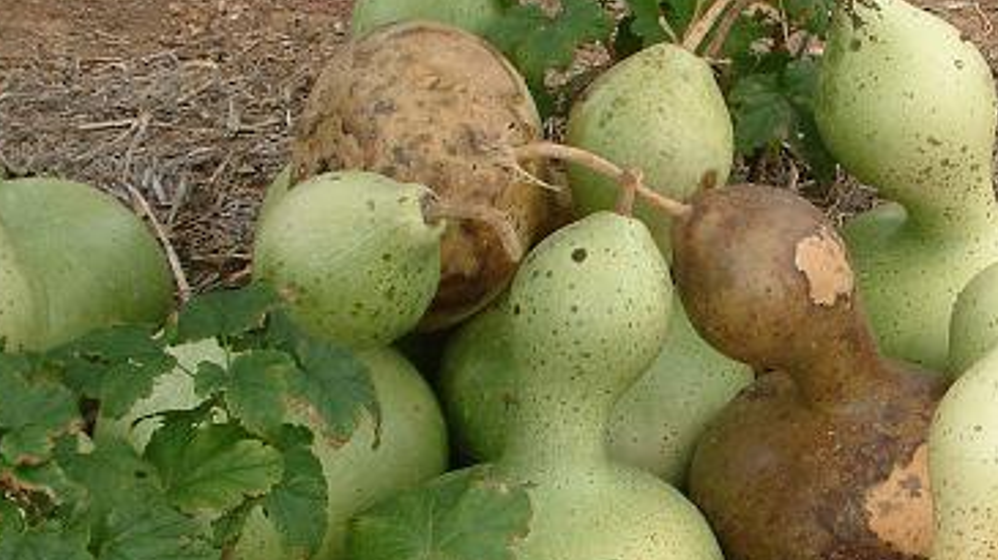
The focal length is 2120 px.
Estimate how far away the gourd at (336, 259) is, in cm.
248.4
